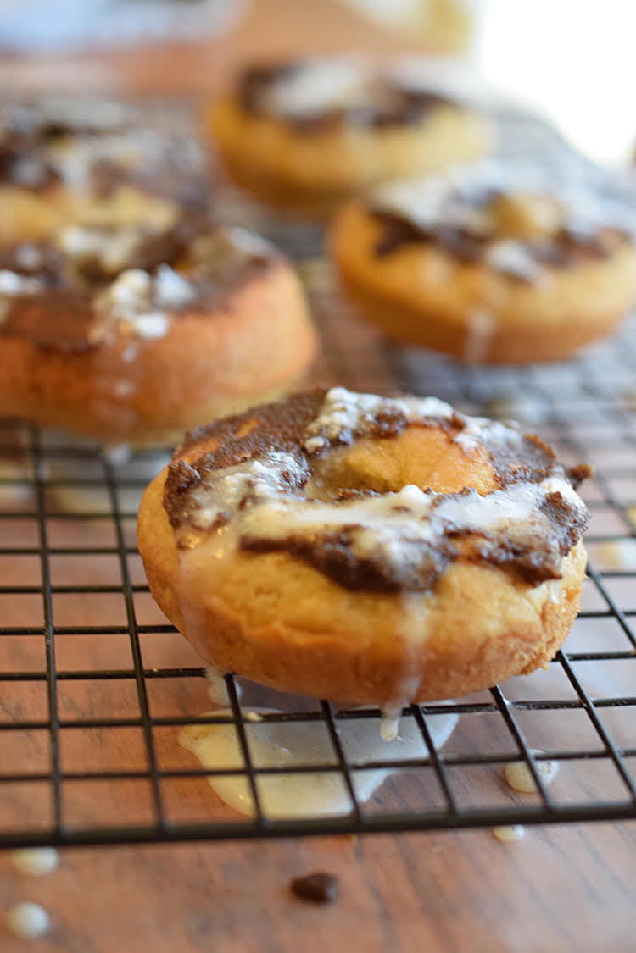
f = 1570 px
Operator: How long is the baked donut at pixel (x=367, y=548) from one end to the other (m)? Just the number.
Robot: 0.080
